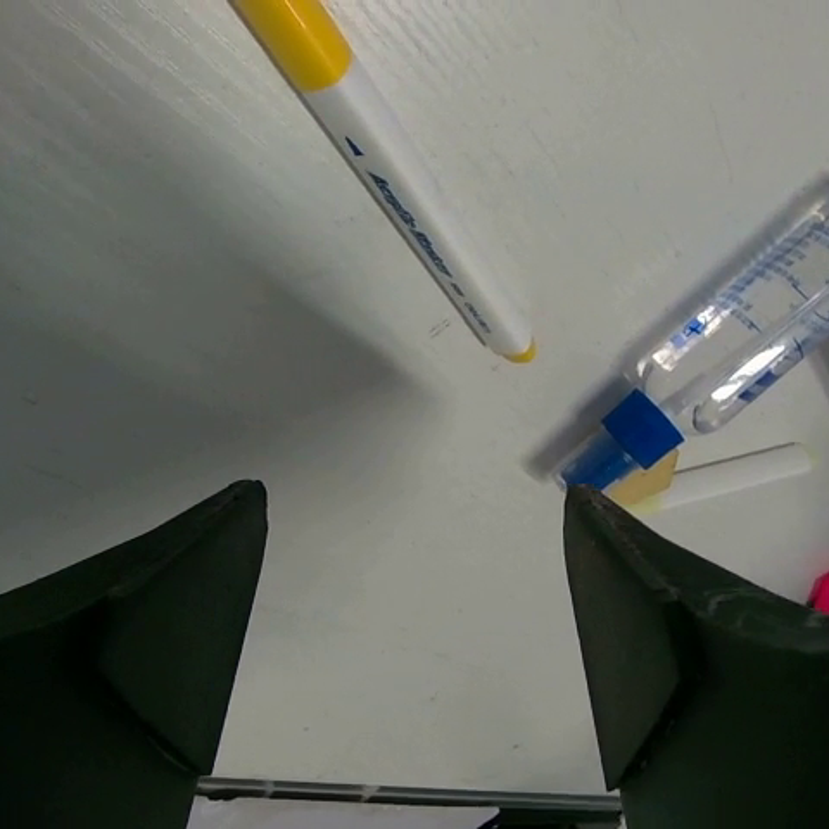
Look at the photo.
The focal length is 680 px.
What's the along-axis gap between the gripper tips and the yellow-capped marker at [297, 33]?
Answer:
Estimated 4.8 cm.
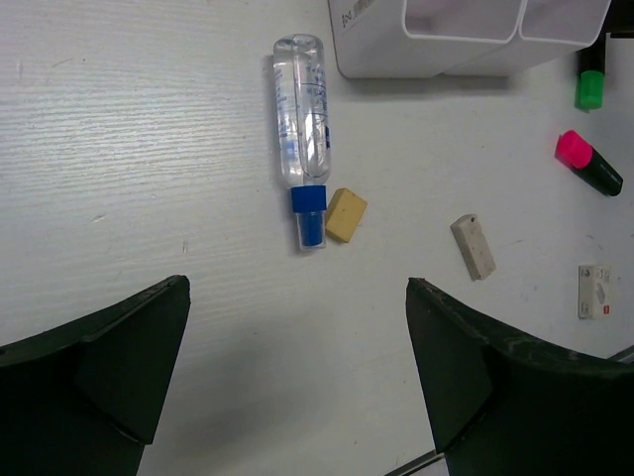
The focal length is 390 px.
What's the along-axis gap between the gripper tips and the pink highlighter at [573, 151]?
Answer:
Estimated 22.8 cm.
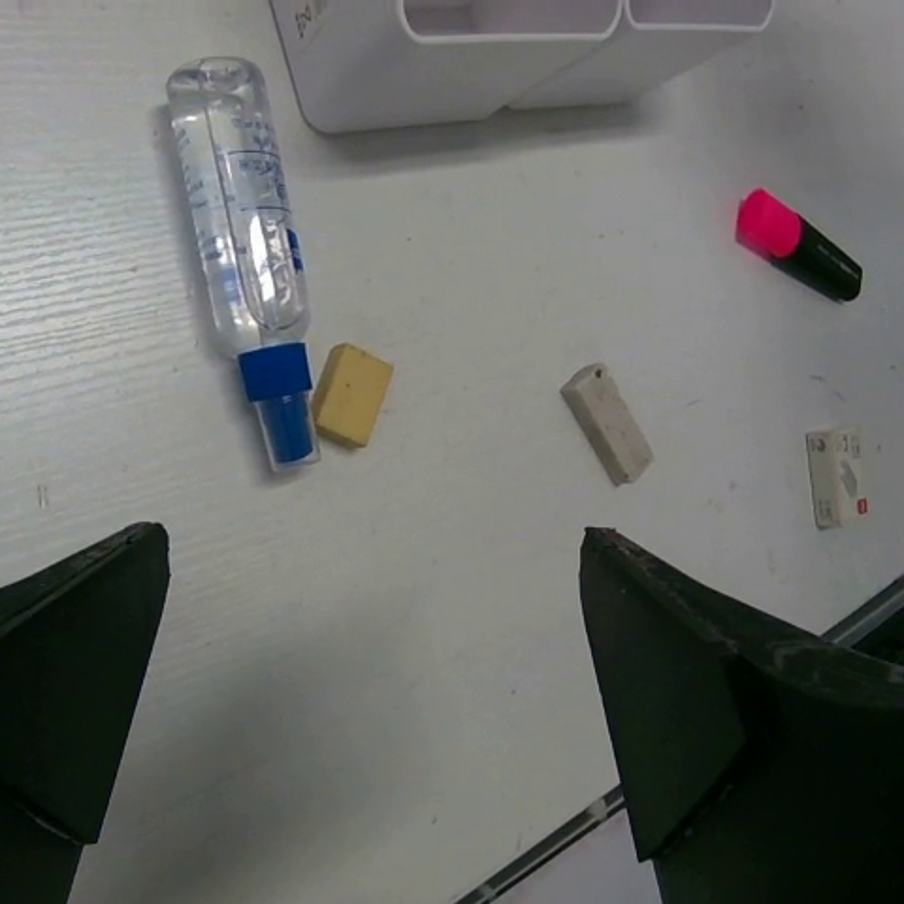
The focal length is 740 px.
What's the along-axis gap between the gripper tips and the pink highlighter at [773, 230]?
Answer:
Estimated 26.4 cm.
